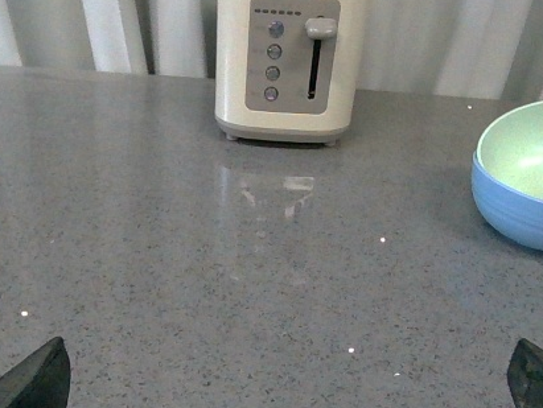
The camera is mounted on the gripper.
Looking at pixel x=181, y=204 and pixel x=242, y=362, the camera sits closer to pixel x=242, y=362.
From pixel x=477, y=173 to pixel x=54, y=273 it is 34.3 cm.
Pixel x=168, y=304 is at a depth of 34.9 cm.
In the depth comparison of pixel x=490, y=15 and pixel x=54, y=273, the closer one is pixel x=54, y=273.
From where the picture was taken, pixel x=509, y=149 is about 47.5 cm away.
